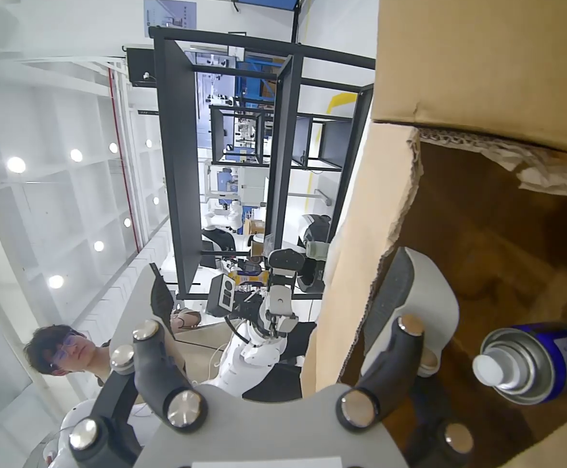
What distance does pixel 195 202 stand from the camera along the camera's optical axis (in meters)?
0.835

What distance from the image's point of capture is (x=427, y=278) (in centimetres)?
7.8

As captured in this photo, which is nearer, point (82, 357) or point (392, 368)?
point (392, 368)

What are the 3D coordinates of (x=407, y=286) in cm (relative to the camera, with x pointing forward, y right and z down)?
(7.7, 4.2, 1.8)

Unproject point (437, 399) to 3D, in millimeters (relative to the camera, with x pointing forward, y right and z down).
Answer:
(68, 48, 52)

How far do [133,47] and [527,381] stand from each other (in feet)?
12.970

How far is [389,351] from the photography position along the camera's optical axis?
0.218 feet

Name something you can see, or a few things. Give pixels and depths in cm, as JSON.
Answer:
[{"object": "spray can", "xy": [516, 367], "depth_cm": 10.9}]

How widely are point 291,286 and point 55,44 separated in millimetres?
4157

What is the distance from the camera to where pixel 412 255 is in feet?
0.285

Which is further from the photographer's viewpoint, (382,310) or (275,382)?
(275,382)

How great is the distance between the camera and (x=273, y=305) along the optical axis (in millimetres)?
371

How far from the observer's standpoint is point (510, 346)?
11.5 cm

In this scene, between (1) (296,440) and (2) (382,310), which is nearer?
(1) (296,440)

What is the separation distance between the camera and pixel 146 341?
0.233ft

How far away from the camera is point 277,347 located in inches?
17.86

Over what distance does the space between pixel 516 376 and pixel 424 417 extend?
0.089 meters

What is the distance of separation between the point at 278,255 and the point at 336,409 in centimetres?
33.0
